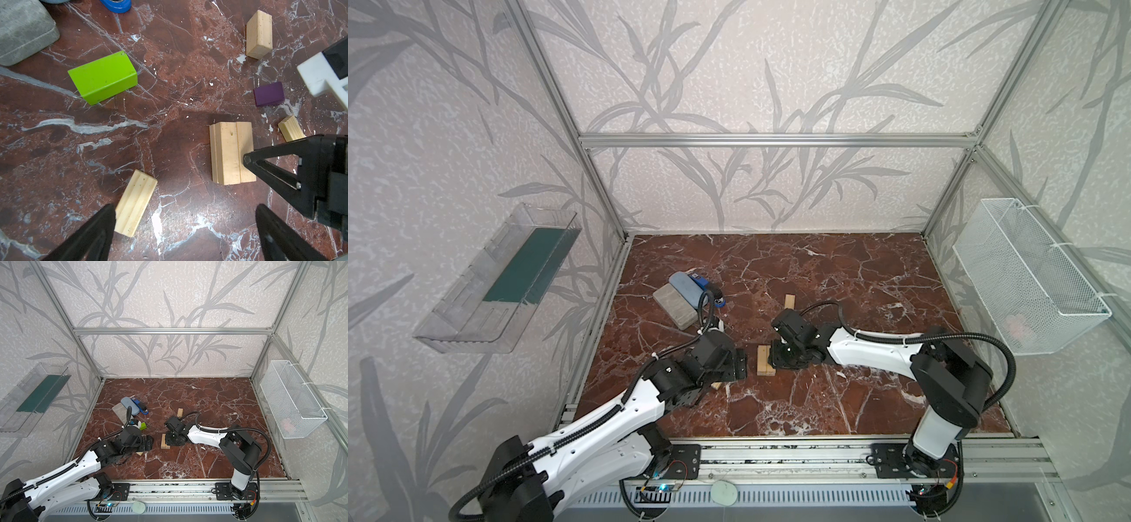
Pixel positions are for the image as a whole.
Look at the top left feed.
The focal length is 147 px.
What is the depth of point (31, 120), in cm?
15.7
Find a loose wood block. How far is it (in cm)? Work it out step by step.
Position in the image: (136, 203)
Edges: (121, 197), (145, 209)
Apparent size = √((145 − 121)² + (209 − 197)²) = 27 px
True size ≈ 2.9 cm
Distance from the camera = focal length × true size ÷ apparent size = 147 × 2.9 ÷ 27 = 15.8 cm
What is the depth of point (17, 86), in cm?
15.7
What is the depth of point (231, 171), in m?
0.187
